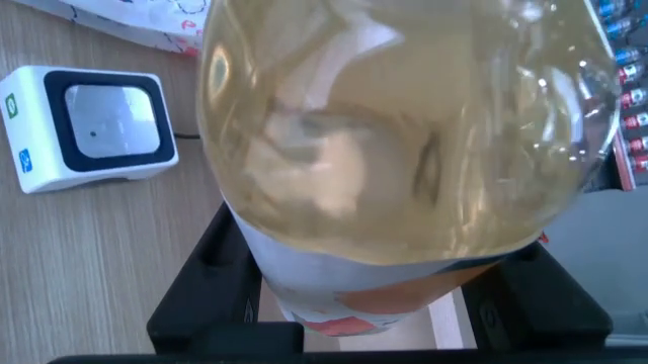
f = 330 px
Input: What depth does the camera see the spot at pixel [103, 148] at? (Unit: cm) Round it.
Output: 28 cm
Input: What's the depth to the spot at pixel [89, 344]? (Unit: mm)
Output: 305 mm
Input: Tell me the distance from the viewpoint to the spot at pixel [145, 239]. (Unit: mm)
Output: 361 mm
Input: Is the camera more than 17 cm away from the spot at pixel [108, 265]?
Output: yes
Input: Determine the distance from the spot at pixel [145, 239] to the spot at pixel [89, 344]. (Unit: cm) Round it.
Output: 11 cm
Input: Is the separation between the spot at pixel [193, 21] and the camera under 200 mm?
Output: no
